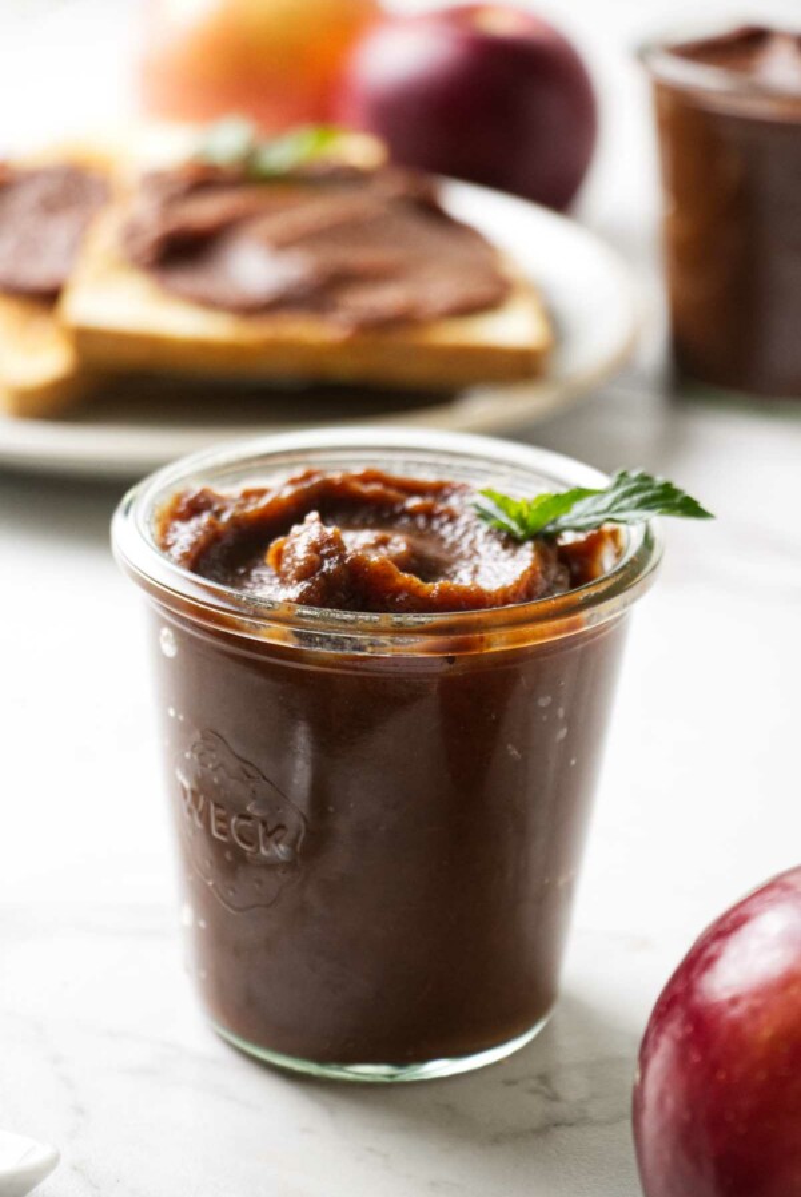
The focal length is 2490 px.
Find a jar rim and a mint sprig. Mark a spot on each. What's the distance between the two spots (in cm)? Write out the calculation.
Jar rim: at (369, 623), depth: about 36.6 cm
Mint sprig: at (588, 505), depth: about 40.3 cm
Difference across the image: about 4.0 cm
Depth difference = 40.3 - 36.6 = 3.7 cm
Distance = sqrt(difference across the image^2 + depth difference^2) = sqrt(4.0^2 + 3.7^2) = 5.4 cm
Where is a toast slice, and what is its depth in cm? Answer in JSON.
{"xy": [289, 338], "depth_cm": 61.5}
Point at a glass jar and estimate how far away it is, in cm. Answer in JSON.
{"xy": [381, 782], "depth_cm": 37.8}
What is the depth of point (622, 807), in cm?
48.6
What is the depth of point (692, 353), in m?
0.689
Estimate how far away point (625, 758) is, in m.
0.505
